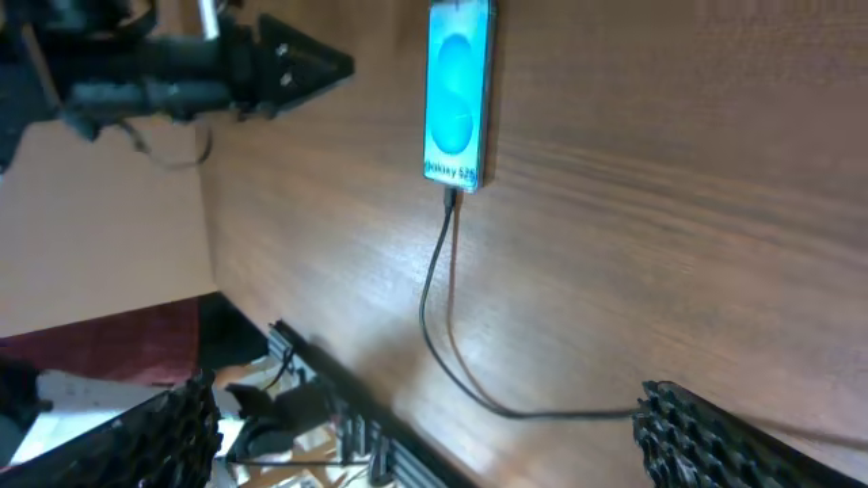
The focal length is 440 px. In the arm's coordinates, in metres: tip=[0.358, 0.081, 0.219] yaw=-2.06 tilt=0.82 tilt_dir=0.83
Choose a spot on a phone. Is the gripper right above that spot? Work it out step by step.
Phone: at (448, 46)
Where the gripper would land: (720, 237)
Error right in the picture ≈ -0.209 m
Error up in the picture ≈ 0.125 m
Picture right, in the arm's axes = (cos(yaw), sin(yaw)) = (cos(-2.06), sin(-2.06)) = (-0.470, -0.883)
Picture up, in the arm's axes = (-sin(yaw), cos(yaw)) = (0.883, -0.470)
Move = error right × picture right + error up × picture up = -0.209 × (-0.470, -0.883) + 0.125 × (0.883, -0.470) = (0.209, 0.126) m
New position = tip + move = (0.358, 0.081) + (0.209, 0.126) = (0.567, 0.207) m
Distance to move = √(0.209² + 0.126²) = 0.244 m
Lined up (within 0.02 m)? 0.244 ≥ 0.02, so no
